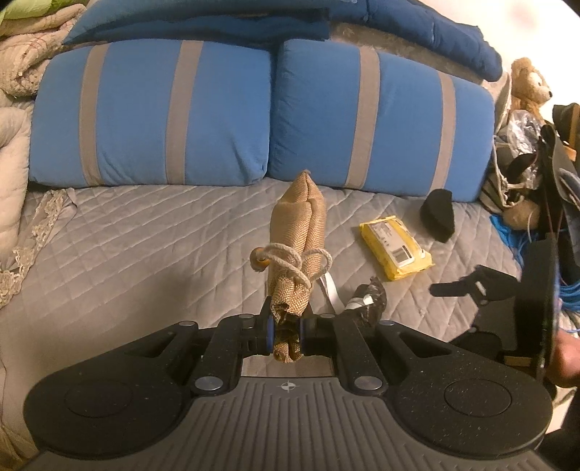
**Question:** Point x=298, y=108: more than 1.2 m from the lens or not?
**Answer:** No.

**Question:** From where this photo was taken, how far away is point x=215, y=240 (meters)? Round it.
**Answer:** 0.43 m.

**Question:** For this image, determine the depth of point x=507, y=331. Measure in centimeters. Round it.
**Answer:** 16 cm.

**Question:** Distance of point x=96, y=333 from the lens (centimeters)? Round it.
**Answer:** 28 cm.

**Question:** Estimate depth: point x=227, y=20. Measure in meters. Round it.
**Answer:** 0.40 m.

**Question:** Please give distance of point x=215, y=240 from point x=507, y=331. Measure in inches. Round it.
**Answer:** 16 in.

